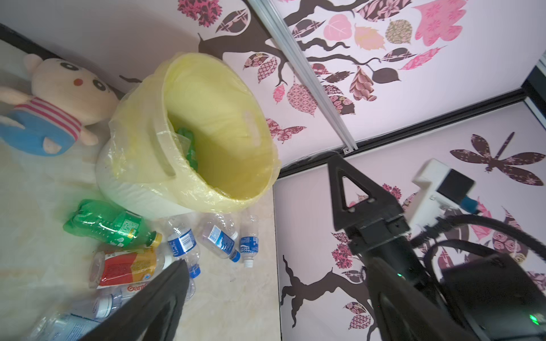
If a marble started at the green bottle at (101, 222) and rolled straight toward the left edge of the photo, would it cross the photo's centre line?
No.
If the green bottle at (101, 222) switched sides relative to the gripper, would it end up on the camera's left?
No.
